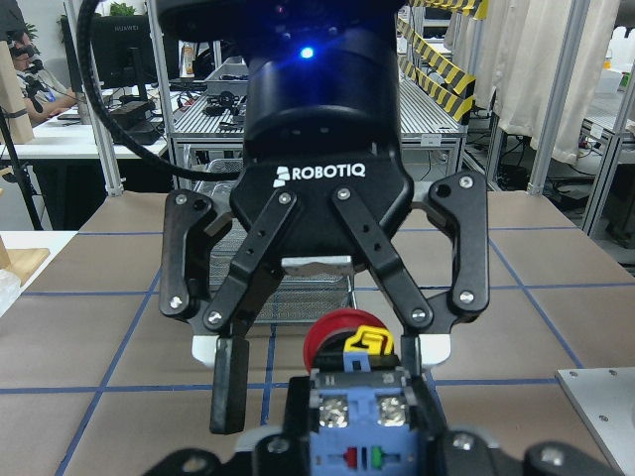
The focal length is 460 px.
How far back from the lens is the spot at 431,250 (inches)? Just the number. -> 39.8
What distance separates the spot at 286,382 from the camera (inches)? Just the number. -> 26.6
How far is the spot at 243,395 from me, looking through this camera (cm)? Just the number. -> 19.0
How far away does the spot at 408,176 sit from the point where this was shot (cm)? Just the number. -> 19.6
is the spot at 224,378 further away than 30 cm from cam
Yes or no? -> No.
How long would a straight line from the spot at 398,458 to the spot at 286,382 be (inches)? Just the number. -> 22.6
